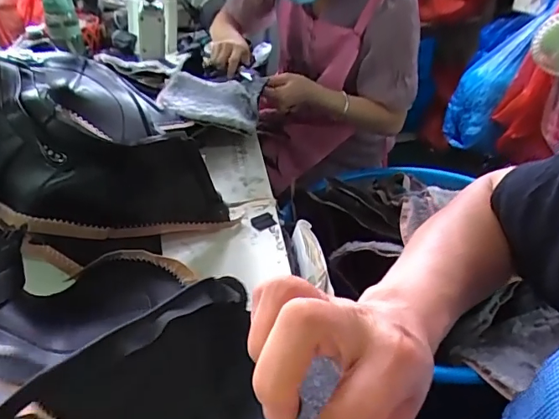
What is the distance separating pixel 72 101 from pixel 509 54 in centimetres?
141.3

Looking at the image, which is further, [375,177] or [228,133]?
[375,177]

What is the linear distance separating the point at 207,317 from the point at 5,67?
41.7cm

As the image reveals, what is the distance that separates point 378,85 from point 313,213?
11.81 inches

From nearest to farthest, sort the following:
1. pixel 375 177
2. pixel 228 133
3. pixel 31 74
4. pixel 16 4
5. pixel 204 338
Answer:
1. pixel 204 338
2. pixel 31 74
3. pixel 228 133
4. pixel 375 177
5. pixel 16 4

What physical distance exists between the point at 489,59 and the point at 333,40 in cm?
88.9

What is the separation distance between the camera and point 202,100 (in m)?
0.80

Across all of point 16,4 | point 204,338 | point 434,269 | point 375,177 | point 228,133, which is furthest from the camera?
point 16,4

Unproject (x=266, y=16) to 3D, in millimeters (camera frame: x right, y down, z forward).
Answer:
(-28, -412, 995)

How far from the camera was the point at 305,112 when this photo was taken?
1013 millimetres

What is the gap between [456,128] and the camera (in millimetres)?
1642

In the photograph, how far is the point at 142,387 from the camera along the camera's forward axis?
22.1 cm

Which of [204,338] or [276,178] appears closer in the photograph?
[204,338]

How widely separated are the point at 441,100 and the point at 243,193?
1483 mm

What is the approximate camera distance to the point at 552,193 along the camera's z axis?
0.33 meters

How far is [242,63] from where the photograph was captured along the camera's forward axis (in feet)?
2.79

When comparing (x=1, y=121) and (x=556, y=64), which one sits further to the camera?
(x=556, y=64)

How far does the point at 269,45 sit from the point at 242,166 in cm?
65.8

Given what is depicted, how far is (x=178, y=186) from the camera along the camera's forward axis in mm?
530

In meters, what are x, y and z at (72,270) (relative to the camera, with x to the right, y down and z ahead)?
(-0.228, 0.067, 0.507)

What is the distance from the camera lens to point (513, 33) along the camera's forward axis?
1.52m

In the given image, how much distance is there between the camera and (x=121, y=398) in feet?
0.74

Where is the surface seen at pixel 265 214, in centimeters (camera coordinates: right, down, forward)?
(-2.0, 0.7, 63.0)
